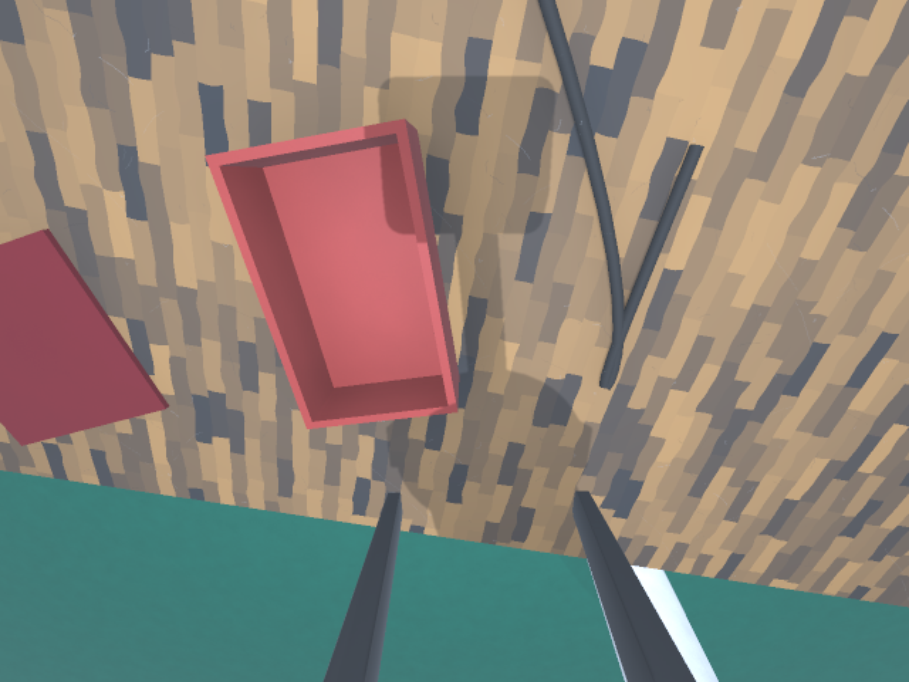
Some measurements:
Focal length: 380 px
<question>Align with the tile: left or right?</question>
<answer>left</answer>
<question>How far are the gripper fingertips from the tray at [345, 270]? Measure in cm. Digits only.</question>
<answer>11.5</answer>
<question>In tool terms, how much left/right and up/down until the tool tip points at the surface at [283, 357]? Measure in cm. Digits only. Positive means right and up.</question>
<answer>-8.4, +4.0</answer>
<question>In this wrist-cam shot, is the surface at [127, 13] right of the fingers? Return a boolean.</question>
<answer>false</answer>
